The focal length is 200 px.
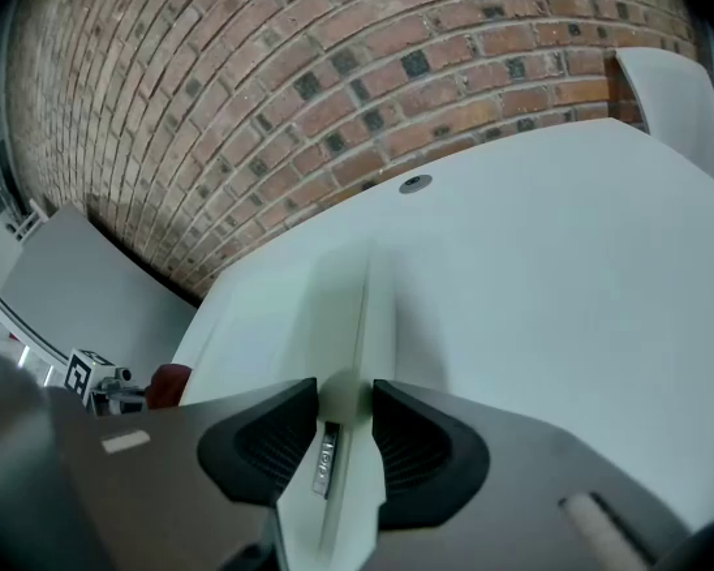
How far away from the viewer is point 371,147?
0.343m

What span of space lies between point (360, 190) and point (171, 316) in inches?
37.98

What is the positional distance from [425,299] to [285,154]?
0.401 meters

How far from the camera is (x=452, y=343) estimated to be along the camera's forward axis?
14.5cm

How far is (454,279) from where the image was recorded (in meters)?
0.177

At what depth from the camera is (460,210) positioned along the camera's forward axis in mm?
223

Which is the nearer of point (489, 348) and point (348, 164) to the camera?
point (489, 348)

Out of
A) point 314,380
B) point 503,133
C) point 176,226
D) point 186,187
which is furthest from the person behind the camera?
point 176,226

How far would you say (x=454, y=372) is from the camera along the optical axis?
0.132 meters

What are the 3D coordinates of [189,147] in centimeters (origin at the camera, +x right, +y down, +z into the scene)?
(-39.7, -33.4, 32.1)

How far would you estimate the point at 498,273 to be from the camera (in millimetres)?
156

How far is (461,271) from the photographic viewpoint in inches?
6.97

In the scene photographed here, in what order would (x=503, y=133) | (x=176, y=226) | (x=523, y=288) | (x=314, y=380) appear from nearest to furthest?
(x=314, y=380) → (x=523, y=288) → (x=503, y=133) → (x=176, y=226)

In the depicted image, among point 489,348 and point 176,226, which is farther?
point 176,226

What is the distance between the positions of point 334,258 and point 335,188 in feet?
1.030

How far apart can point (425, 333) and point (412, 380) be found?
4.1cm

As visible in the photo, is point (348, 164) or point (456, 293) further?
point (348, 164)

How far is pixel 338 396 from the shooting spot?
0.365 feet

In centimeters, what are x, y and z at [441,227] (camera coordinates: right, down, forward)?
(10.2, -7.0, 22.4)

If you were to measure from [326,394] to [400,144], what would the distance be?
1.380 feet

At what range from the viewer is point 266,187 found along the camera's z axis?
417 mm

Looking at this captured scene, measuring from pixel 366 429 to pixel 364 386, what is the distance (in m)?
0.029

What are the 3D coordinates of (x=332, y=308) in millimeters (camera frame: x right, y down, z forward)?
(-18, 17, 146)
